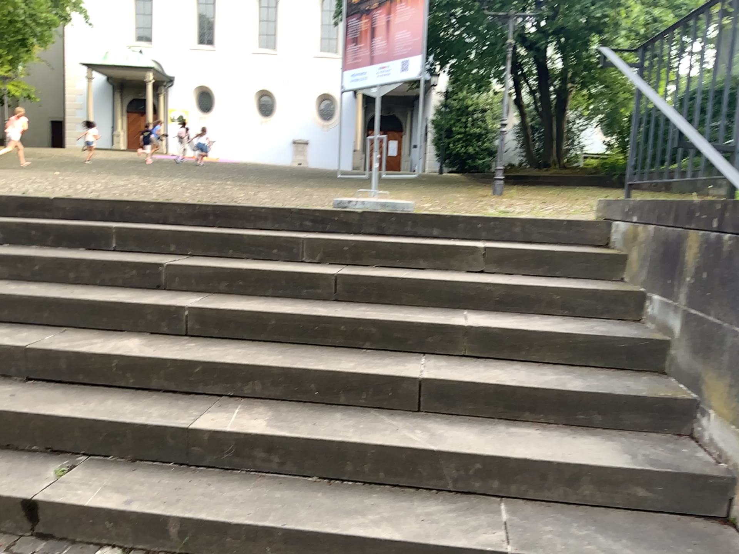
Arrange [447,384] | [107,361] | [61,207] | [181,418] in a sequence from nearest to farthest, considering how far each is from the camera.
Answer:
[181,418]
[447,384]
[107,361]
[61,207]

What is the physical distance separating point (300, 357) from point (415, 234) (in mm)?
1198

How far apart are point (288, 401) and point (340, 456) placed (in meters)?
0.36

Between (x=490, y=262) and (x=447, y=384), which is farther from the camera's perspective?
(x=490, y=262)

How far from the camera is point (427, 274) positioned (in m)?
3.25

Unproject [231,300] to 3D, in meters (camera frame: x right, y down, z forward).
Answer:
(-0.64, 0.11, 2.97)

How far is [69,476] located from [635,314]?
2.42 m

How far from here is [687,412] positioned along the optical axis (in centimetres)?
225

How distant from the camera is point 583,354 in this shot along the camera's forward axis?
2.59 meters

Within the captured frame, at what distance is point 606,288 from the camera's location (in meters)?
3.05

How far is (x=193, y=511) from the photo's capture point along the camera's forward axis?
1.94 m

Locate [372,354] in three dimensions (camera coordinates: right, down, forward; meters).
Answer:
(0.04, 0.34, 2.67)

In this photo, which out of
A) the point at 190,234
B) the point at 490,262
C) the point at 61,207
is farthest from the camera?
the point at 61,207

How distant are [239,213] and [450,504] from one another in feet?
7.94

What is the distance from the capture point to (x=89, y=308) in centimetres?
290

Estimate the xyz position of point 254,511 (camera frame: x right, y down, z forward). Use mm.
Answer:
(-344, 734, 1936)

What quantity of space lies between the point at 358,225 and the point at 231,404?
159cm

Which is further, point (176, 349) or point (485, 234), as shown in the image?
point (485, 234)

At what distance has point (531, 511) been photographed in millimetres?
1971

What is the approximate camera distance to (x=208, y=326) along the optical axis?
2.88 meters

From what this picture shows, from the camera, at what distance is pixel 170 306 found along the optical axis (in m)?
2.91

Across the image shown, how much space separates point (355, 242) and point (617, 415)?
69.1 inches

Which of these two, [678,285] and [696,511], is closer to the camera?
[696,511]
